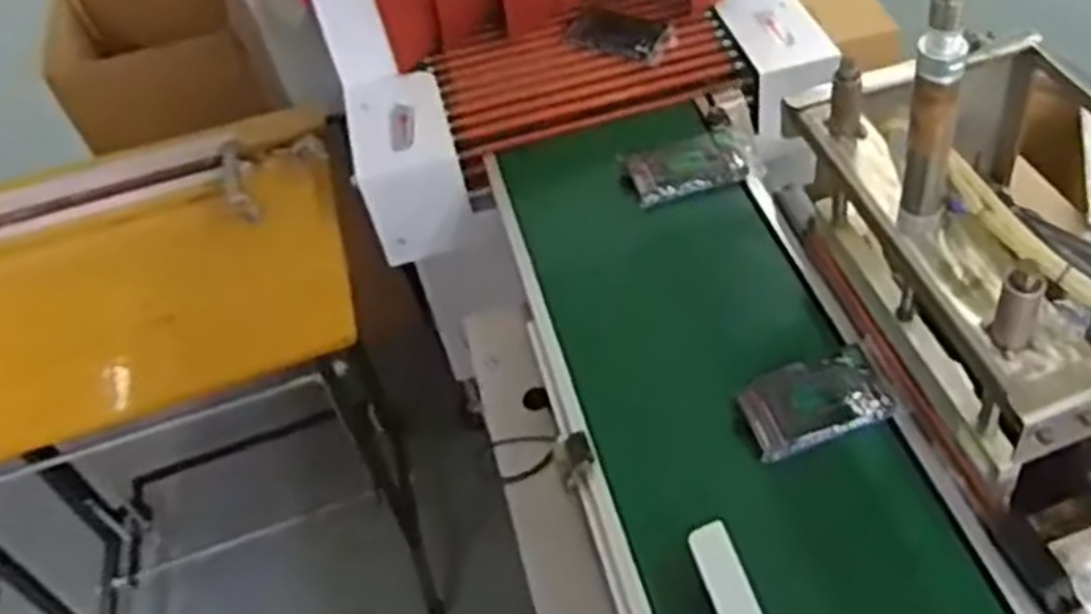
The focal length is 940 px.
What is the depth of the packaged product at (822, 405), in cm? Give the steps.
Endpoints: (744, 429), (876, 379)
Actual size ≈ 13.5 cm
Apparent size = √((876 − 744)² + (429 − 379)²) = 141 px
Distance from the camera = focal length × actual size ÷ apparent size = 940 × 13.5 ÷ 141 = 90.0 cm
